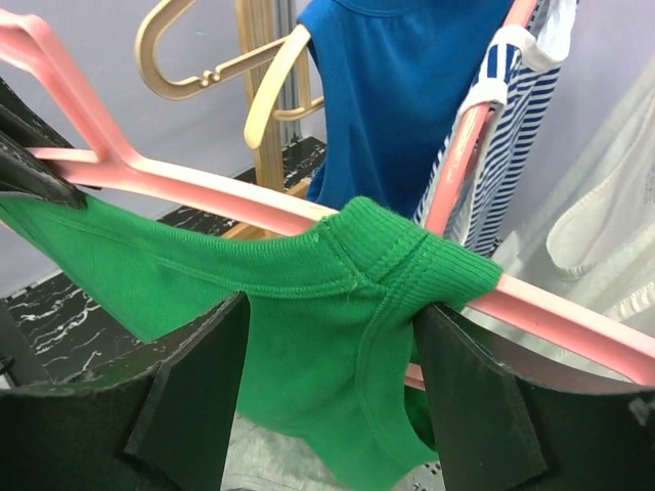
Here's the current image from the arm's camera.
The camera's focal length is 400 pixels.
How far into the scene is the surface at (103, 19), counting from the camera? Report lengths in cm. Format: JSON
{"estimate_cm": 59.1}

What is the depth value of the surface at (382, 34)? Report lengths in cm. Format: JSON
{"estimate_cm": 30.9}

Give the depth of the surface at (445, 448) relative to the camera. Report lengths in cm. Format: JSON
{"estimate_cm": 10.7}

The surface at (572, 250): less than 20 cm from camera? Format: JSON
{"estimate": false}

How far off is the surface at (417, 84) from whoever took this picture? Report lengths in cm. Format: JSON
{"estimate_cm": 36.9}

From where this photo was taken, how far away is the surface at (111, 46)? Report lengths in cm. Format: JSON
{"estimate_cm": 61.6}

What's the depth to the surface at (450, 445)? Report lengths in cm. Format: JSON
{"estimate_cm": 10.3}

